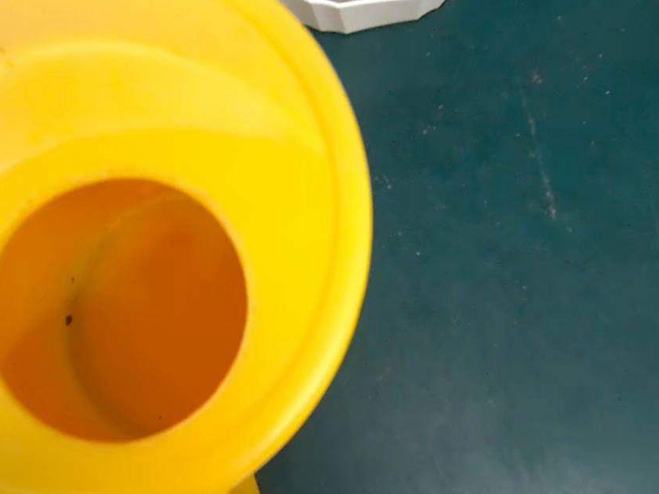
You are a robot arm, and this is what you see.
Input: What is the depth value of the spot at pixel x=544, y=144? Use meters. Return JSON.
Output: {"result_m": 0.226}
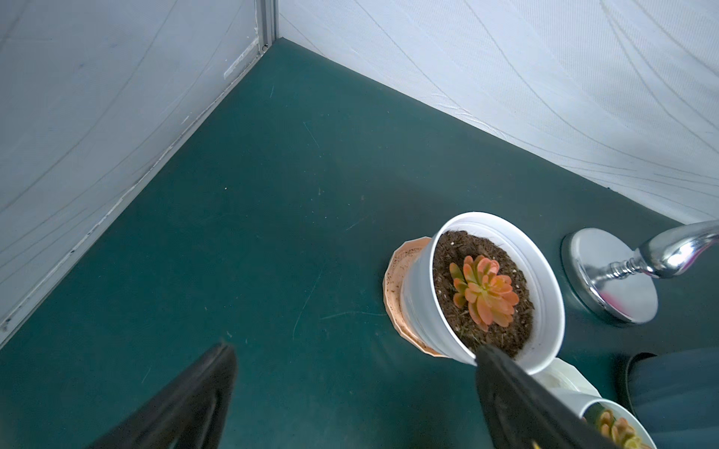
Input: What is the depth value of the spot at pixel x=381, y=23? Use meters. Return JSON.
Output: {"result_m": 0.437}
